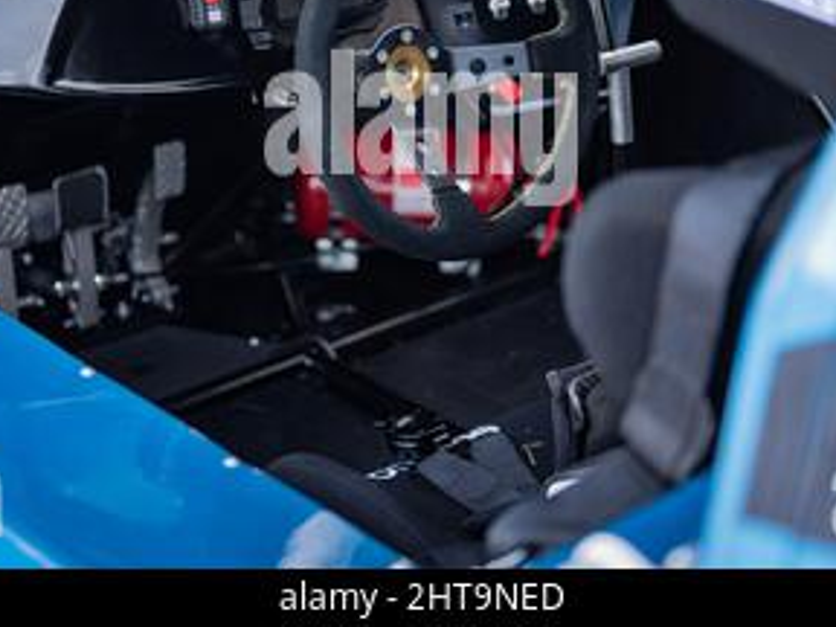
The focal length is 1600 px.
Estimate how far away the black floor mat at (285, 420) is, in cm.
303.5
